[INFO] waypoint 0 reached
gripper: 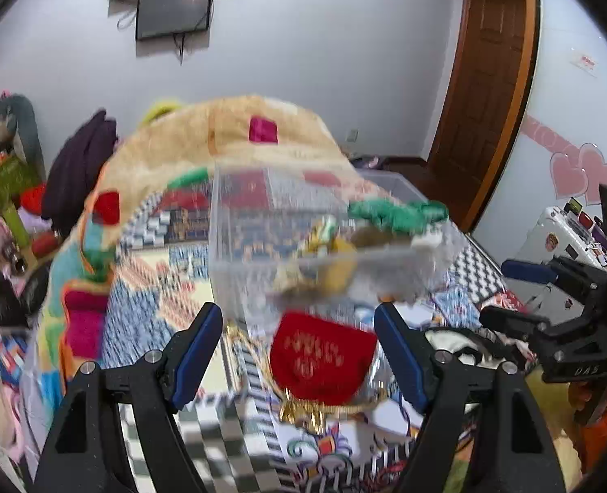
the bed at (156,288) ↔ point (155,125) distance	61.3 cm
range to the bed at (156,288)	21.7 cm
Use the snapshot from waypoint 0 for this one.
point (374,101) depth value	157.7 cm
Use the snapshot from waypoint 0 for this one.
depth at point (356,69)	135.7 cm
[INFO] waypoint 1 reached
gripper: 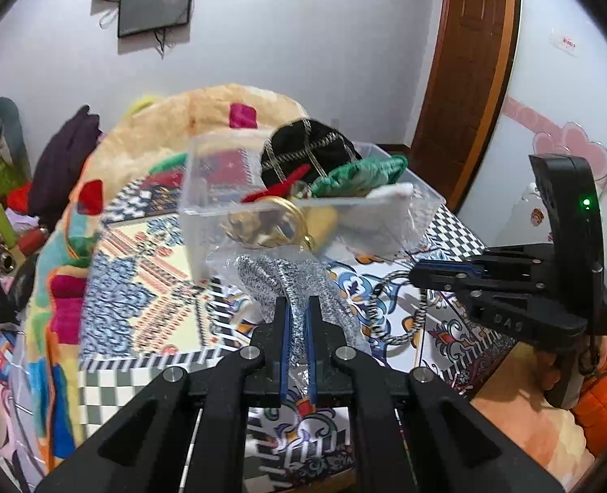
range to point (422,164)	203.1 cm
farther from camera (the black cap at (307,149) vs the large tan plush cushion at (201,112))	the large tan plush cushion
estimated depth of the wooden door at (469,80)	127.7 cm
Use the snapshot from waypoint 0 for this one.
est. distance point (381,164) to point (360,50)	81.9 cm
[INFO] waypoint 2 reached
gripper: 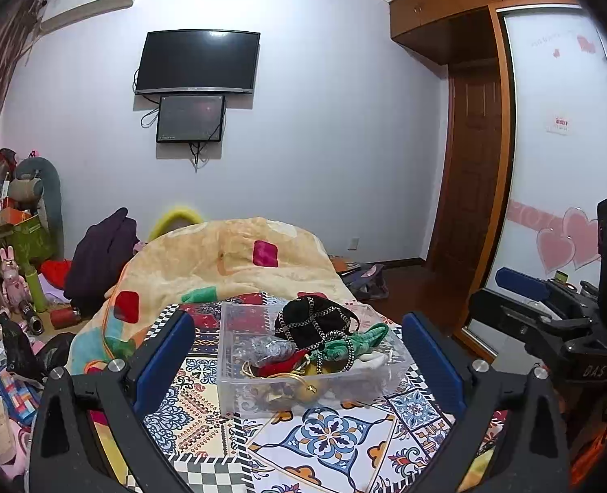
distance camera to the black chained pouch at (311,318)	38.4 cm
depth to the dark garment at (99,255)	62.4 cm
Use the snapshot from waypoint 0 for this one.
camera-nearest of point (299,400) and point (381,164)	point (299,400)
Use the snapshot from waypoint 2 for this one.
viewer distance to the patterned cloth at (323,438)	23.8 cm
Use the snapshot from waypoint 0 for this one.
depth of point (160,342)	17.7 cm
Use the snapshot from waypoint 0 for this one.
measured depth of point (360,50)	125.3 cm
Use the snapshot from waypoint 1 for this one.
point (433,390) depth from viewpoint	5.8 cm
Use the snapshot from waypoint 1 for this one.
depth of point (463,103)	142.4 cm
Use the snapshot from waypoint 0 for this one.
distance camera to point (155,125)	58.1 cm
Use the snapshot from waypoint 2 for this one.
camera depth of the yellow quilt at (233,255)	76.4 cm
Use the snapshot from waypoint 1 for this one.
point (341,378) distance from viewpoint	7.0 cm
